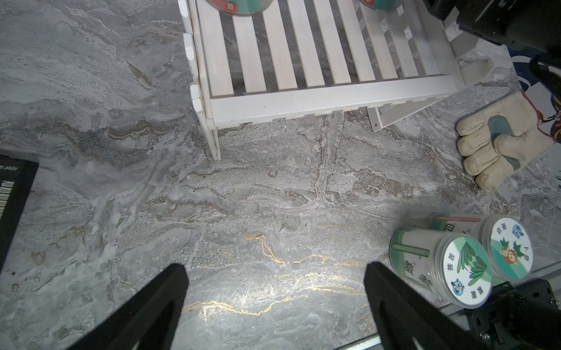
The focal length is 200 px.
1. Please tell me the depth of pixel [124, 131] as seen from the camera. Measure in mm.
274 mm or so.
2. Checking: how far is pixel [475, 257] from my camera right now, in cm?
That's 25.5 cm.
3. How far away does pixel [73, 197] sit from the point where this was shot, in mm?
Roughly 248 mm from the viewpoint.
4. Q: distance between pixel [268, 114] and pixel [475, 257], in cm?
Looks like 32.0 cm.
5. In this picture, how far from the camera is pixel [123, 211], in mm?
Roughly 257 mm.
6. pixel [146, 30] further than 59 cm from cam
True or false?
False.
